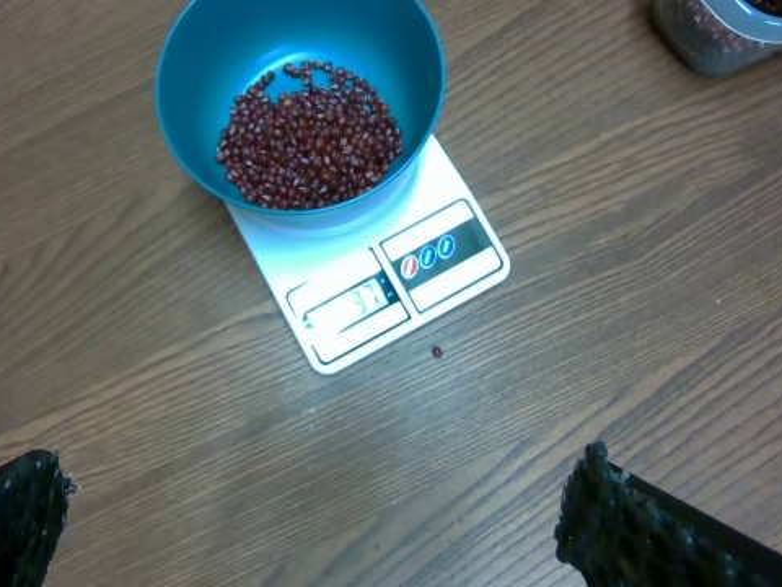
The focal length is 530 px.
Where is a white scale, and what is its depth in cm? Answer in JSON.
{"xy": [373, 266], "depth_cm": 36.1}
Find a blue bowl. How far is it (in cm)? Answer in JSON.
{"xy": [235, 38], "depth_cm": 35.2}
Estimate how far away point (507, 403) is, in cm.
35.6
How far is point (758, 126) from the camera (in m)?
0.382
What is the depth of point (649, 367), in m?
0.354
